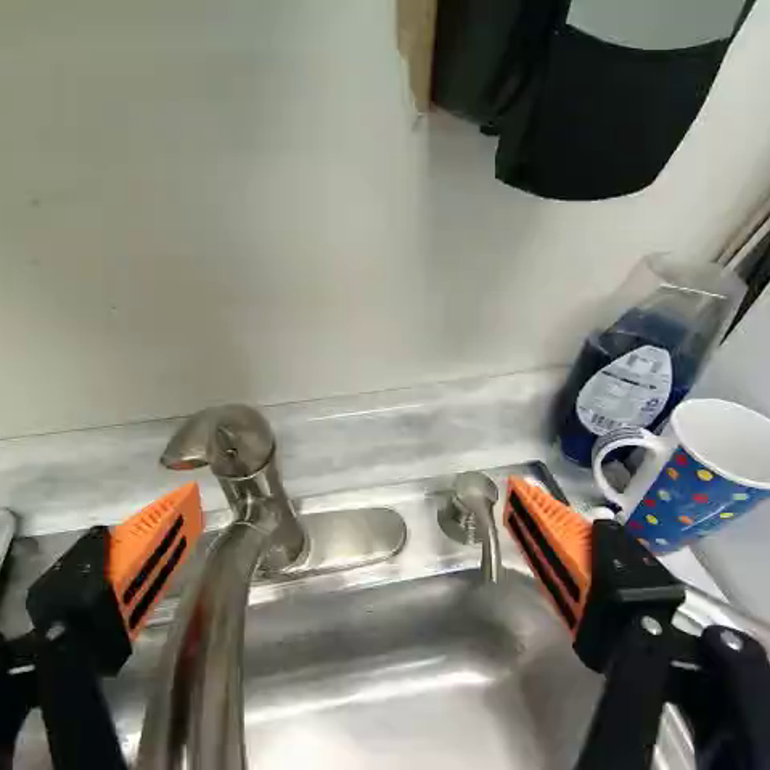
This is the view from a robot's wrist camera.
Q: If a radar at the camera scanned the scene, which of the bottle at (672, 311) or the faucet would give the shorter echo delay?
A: the faucet
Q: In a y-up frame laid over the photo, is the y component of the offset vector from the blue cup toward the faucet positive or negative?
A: negative
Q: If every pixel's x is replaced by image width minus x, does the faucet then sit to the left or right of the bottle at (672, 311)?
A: right
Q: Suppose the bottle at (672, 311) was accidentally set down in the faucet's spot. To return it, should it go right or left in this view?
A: right
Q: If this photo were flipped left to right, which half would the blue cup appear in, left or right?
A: left
